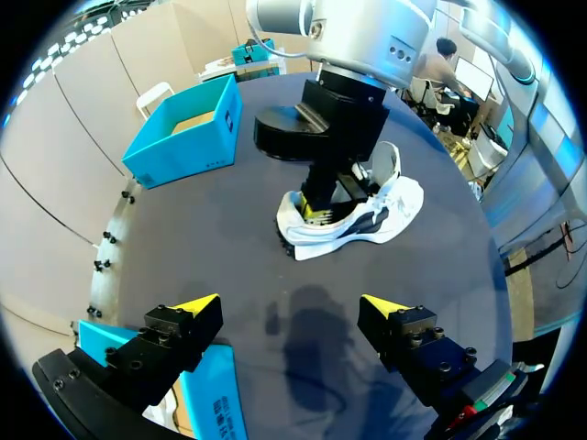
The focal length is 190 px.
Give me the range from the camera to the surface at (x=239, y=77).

59.7 in

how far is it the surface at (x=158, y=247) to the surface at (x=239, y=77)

76.7 in

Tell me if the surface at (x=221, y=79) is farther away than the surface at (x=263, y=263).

Yes

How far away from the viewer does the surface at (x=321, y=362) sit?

9.7 in

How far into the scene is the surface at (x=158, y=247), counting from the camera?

14.7 in

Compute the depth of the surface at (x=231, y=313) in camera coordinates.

11.7 in

